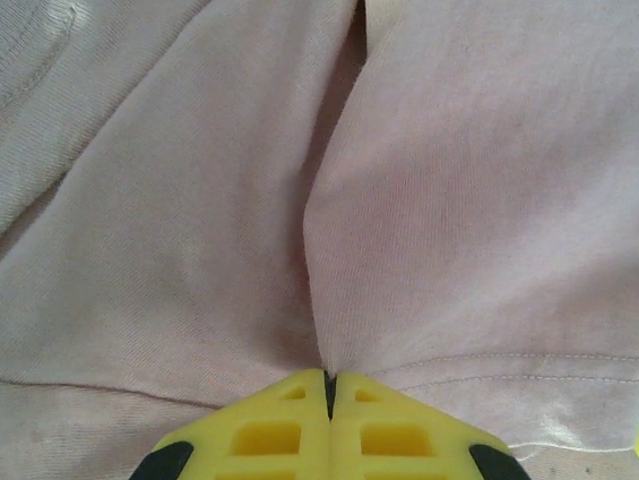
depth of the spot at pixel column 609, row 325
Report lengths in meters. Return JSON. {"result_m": 0.146}
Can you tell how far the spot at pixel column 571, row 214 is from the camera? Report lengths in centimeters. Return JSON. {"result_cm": 13.3}
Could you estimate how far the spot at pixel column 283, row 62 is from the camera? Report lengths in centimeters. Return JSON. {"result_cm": 10.7}
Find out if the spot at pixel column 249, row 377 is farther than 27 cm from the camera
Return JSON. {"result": false}
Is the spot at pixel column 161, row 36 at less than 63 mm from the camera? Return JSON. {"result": false}
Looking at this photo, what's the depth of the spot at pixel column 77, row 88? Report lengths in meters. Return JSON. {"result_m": 0.099}
